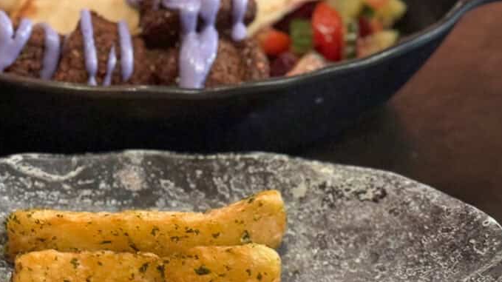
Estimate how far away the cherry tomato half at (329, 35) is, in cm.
71.4
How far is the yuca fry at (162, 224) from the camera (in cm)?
58.9
